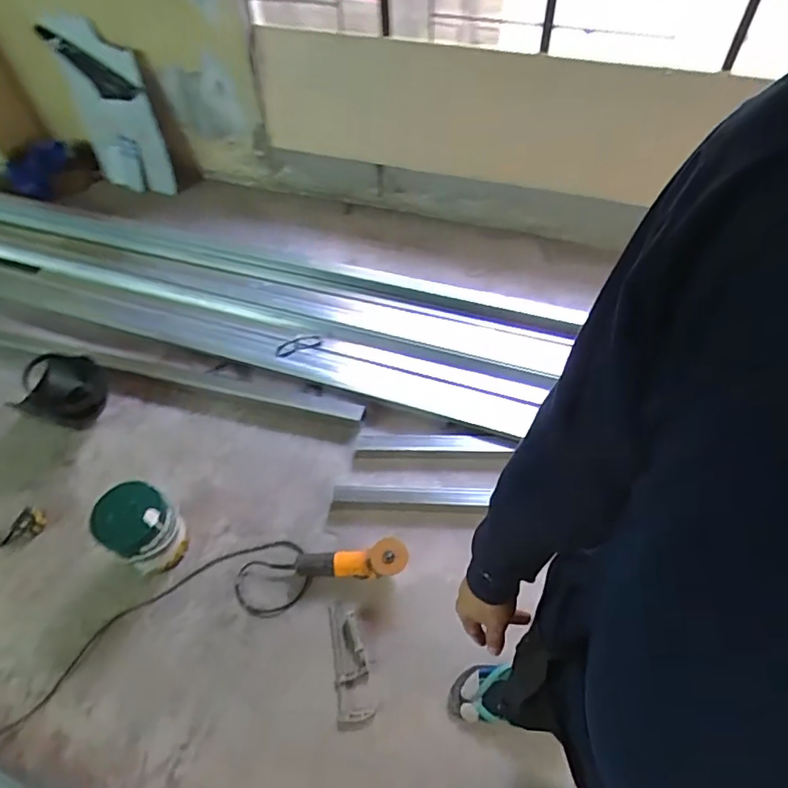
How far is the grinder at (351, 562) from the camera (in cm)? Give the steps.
Edges: (296, 573), (408, 552)
Physical size ≈ 28.2 cm
Size in the image = √((408 - 296)² + (573 - 552)²) = 114 px
Focal length ≈ 540 px
Depth = focal length × physical size / size in the image = 540 × 28.2 / 114 = 133.6 cm
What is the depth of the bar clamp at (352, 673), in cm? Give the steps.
Edges: (347, 607), (357, 728)
Physical size ≈ 27.6 cm
Size in the image = √((357 - 347)² + (728 - 607)²) = 121 px
Depth = focal length × physical size / size in the image = 540 × 27.6 / 121 = 123.2 cm
